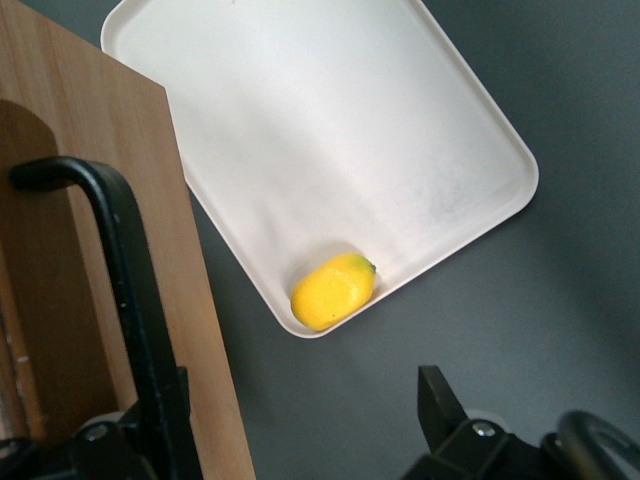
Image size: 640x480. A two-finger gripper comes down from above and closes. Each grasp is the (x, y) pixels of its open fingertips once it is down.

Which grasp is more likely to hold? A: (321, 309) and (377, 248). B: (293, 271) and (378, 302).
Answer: B

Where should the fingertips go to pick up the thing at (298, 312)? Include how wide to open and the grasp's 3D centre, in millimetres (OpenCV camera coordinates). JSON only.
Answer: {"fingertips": [[314, 255], [357, 319]], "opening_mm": 71, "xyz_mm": [10, 43, 352]}

